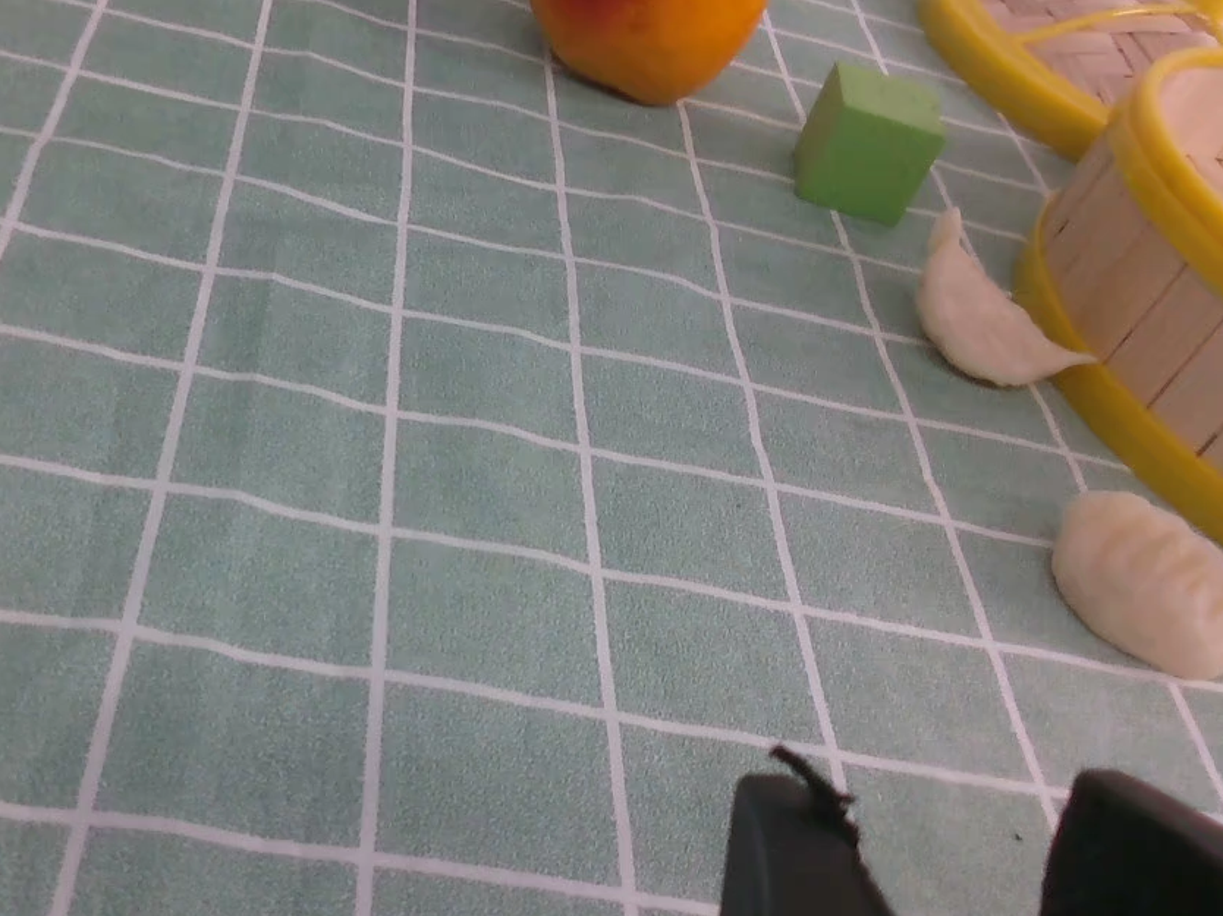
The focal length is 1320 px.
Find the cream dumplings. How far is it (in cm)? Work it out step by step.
Location: (983, 318)
Edge pixels: (943, 355), (1011, 294)
Size in the image = √((1011 - 943)² + (355 - 294)²) = 91 px
Real size ≈ 2.6 cm
Depth = focal length · real size / size in the image = 1320 · 2.6 / 91 = 37.7 cm
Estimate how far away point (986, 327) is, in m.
0.389
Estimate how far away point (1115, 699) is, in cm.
31.1
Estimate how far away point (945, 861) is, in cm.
26.1
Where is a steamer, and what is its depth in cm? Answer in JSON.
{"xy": [1198, 362], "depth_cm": 36.0}
